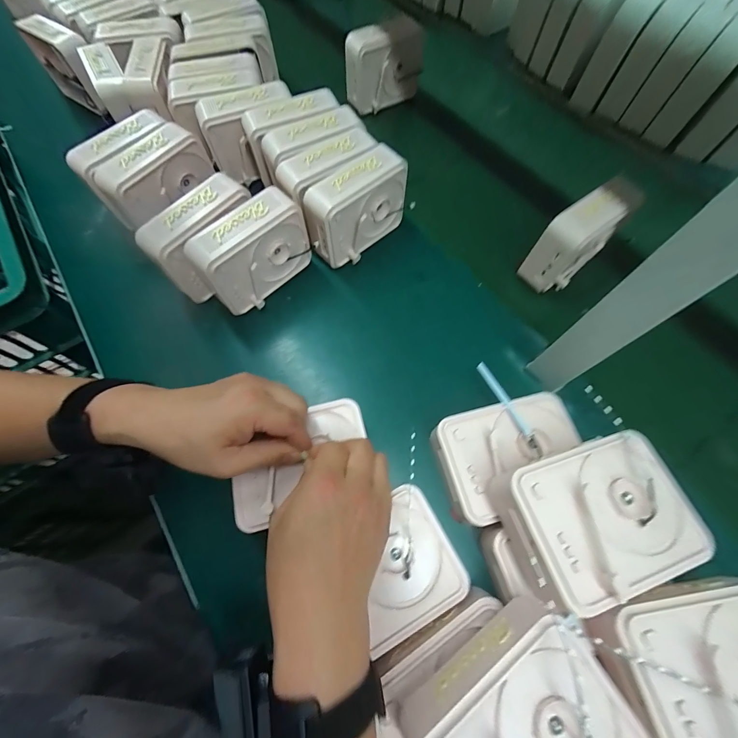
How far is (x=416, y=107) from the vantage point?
23.46 inches

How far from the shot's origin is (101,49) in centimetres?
46.6

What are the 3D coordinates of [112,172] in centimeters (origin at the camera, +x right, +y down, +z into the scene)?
(-28.7, -22.1, 36.8)

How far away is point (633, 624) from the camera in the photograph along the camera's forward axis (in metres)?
0.217

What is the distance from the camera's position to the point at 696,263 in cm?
19.4

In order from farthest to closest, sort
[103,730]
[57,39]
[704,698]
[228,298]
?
[57,39], [228,298], [704,698], [103,730]

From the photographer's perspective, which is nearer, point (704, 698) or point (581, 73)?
point (704, 698)

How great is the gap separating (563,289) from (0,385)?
0.586 m

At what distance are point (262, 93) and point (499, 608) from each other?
2.005 ft

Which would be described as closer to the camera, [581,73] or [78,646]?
[78,646]

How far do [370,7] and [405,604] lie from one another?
1.158 meters

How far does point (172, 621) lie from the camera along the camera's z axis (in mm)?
269

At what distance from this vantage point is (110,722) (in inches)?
6.95

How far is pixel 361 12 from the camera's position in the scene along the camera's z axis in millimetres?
776

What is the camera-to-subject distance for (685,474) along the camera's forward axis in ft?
1.165

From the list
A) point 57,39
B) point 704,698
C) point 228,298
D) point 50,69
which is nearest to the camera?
point 704,698

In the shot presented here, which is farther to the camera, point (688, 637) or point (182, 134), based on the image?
point (182, 134)

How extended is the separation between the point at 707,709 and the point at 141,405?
41.4 cm

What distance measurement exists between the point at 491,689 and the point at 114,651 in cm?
23.9

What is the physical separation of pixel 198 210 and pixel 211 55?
0.292 m

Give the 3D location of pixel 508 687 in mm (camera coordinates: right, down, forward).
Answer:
(85, 194, 200)

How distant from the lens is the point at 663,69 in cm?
47.6

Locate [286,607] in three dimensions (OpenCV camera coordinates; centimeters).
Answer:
(-4.9, 14.2, 19.6)
